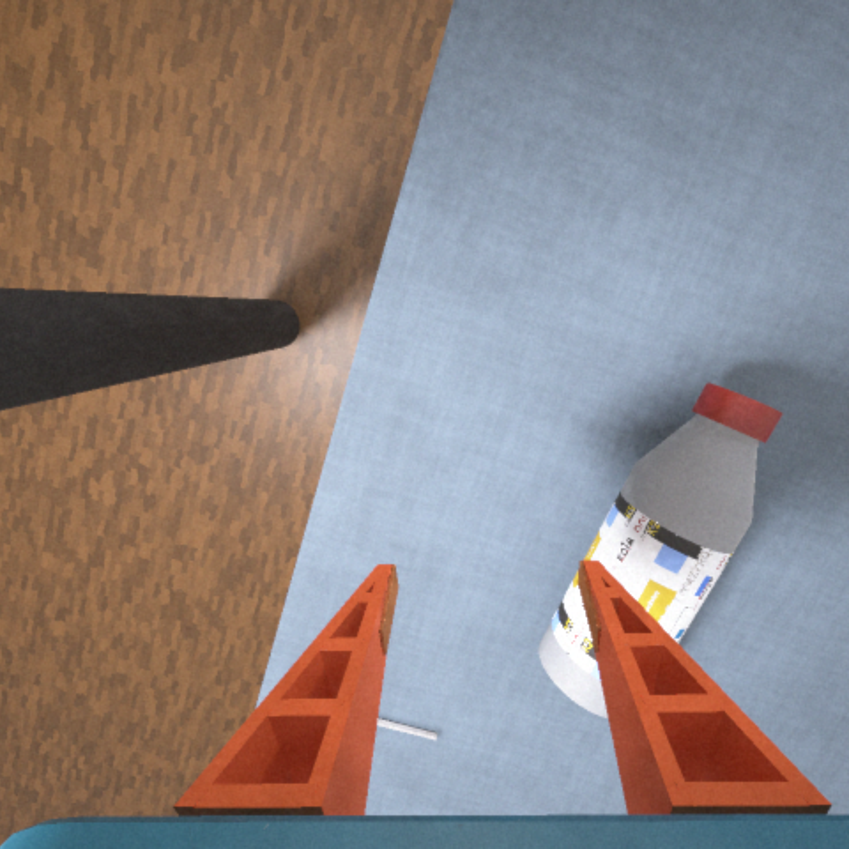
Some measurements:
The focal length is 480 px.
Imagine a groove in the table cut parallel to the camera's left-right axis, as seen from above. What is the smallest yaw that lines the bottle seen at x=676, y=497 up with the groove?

Roughly 68 deg

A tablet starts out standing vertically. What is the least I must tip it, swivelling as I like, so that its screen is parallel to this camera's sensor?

Roughly 76 deg

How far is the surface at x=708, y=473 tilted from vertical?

Roughly 56 deg

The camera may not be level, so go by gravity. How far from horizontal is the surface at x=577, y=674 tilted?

Roughly 39 deg

